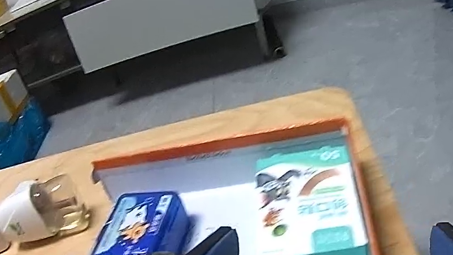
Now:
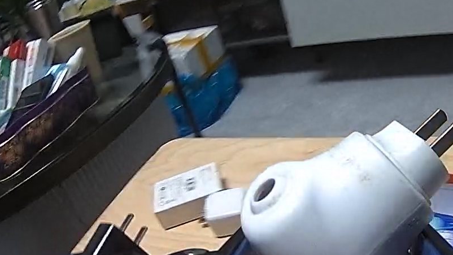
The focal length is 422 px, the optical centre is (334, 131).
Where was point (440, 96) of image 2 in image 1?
[232, 92]
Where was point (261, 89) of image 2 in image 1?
[68, 123]
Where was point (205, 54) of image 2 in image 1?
[9, 99]
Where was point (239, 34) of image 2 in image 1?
[39, 72]
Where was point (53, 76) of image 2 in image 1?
out of view
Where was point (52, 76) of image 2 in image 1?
out of view
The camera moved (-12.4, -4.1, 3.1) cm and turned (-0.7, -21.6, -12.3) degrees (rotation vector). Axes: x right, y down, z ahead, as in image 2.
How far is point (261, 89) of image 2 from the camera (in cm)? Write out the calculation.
Same point in image 1: (68, 123)
Lens distortion: too large to triangulate
Estimated depth ≈ 154.6 cm
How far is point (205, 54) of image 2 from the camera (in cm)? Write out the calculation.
Same point in image 1: (9, 99)
Lens distortion: too large to triangulate
Estimated depth ≈ 138.3 cm
